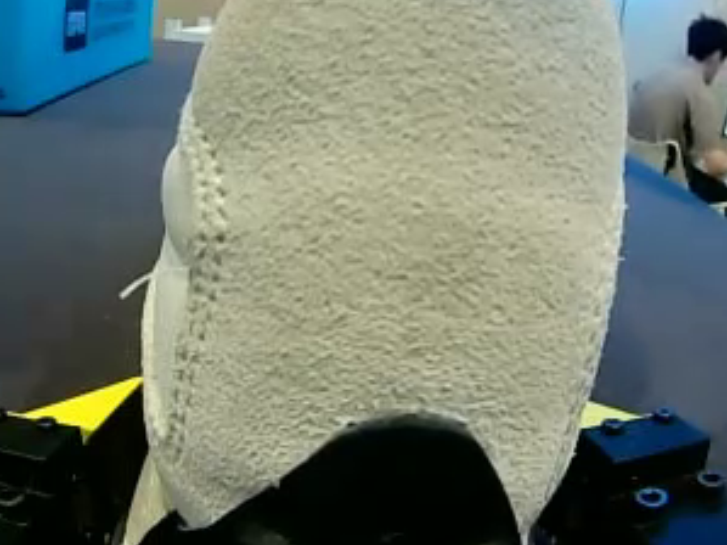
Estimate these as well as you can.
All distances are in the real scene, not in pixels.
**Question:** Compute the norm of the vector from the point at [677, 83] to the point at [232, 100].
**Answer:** Around 2116 millimetres.

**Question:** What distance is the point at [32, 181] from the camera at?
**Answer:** 246 millimetres.

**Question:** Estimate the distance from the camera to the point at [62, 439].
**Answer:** Roughly 69 millimetres.

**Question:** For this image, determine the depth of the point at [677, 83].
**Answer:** Looks like 1632 millimetres.

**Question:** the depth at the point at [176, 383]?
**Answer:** It's 62 millimetres away.

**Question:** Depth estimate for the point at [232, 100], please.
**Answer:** Estimated at 57 millimetres.

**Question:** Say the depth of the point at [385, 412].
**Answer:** 60 millimetres or so.

